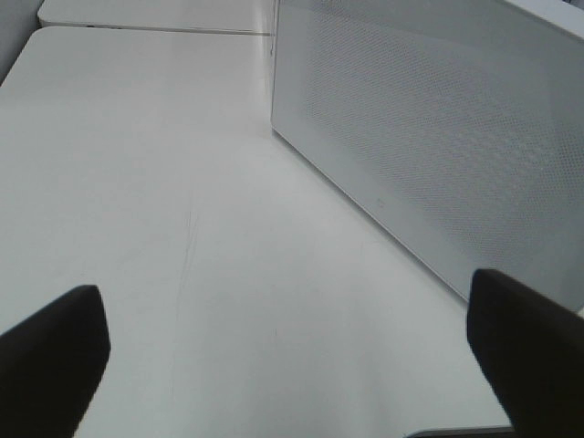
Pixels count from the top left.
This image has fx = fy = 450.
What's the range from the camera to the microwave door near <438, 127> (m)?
0.359
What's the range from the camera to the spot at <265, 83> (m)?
0.645
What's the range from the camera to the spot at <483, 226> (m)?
0.369
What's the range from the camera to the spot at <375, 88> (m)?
0.391
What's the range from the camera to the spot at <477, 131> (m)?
0.332
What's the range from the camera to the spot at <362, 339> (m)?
0.404
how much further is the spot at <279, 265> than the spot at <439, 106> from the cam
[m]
0.100
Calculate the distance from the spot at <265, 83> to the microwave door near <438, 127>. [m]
0.342
